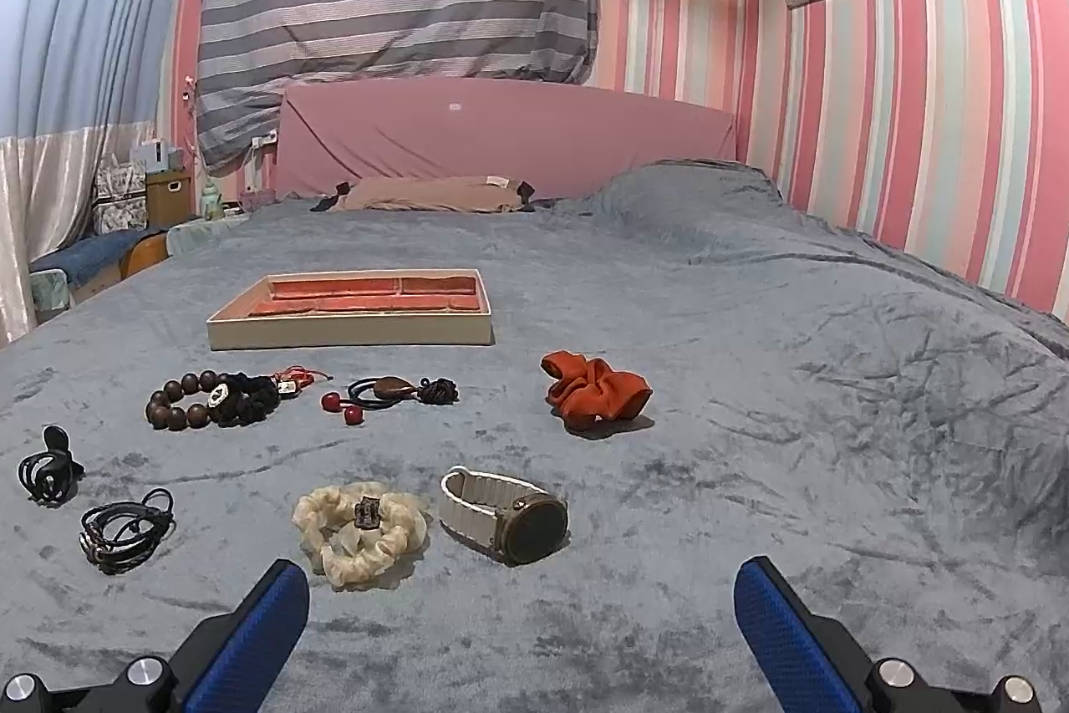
**Copying the photo's arrangement of the cream scrunchie and the white-strap watch onto a shelf, which side would the white-strap watch occupy, left or right?
(A) right
(B) left**
A

**Would a block dropped immediately to the image-right of the white-strap watch crowd the space between the white-strap watch and the cream scrunchie?
(A) yes
(B) no**
B

